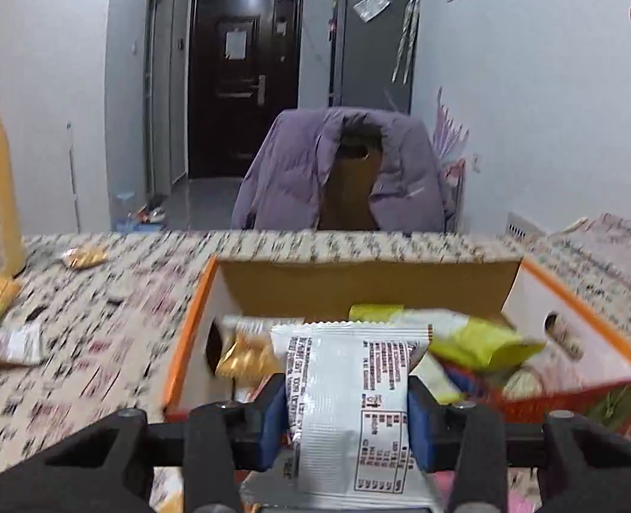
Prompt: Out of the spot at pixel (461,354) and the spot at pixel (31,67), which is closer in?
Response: the spot at pixel (461,354)

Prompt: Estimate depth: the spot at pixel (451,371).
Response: 33.0 cm

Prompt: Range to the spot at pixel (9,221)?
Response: 51.7 cm

